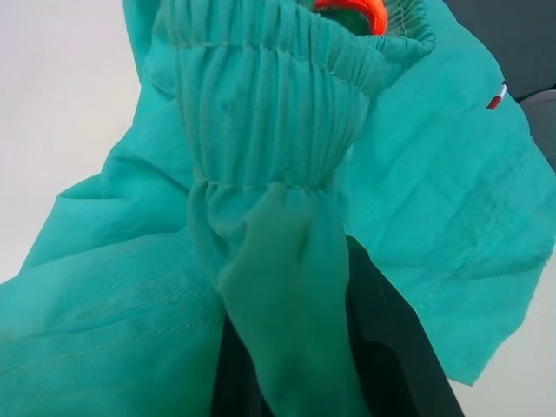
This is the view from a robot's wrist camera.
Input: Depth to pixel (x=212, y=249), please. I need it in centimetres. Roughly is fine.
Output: Pixel (x=212, y=249) sits about 7 cm away.
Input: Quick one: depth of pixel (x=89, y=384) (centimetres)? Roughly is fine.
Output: I'd estimate 8 cm.
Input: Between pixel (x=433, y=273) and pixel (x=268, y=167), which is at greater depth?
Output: Pixel (x=433, y=273) is the more distant one.
